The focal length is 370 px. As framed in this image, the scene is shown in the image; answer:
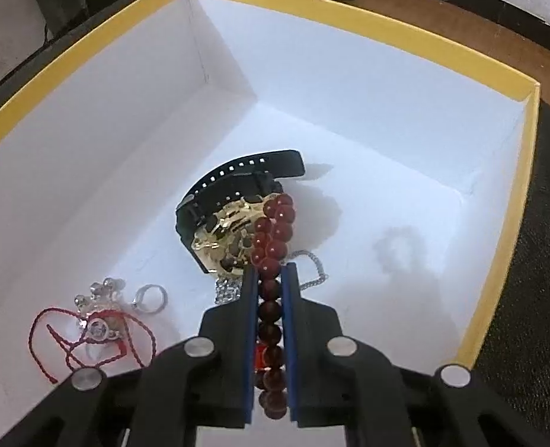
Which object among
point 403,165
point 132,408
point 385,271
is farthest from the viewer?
point 403,165

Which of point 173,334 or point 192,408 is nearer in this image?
point 192,408

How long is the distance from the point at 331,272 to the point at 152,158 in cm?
15.5

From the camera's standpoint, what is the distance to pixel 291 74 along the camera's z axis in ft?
0.763

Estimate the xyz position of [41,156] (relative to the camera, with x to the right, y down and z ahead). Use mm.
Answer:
(-148, -39, 191)

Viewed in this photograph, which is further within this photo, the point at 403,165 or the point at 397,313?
the point at 403,165

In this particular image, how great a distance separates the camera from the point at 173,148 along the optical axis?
263 millimetres

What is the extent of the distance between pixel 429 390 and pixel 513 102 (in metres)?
0.148

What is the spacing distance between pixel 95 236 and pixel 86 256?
16mm

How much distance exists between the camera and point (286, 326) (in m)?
0.092

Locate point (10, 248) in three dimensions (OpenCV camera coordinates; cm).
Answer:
(-17.9, 2.1, 19.9)

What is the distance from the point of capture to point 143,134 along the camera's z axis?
0.263 meters

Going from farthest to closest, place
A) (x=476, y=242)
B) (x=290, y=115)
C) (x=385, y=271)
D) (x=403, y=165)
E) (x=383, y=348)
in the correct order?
(x=290, y=115)
(x=403, y=165)
(x=385, y=271)
(x=383, y=348)
(x=476, y=242)

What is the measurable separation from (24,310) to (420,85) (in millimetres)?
291

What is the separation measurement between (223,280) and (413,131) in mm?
146

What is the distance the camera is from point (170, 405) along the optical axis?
6.3 cm

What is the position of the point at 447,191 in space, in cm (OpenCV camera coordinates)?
(11.7, -2.0, 22.6)

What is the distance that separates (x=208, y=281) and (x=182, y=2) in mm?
193

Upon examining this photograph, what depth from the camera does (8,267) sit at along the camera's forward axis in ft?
0.664

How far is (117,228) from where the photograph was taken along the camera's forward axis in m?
0.233

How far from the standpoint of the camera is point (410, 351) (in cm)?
18.3

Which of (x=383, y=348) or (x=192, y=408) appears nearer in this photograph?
(x=192, y=408)

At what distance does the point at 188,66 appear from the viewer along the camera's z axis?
0.263m
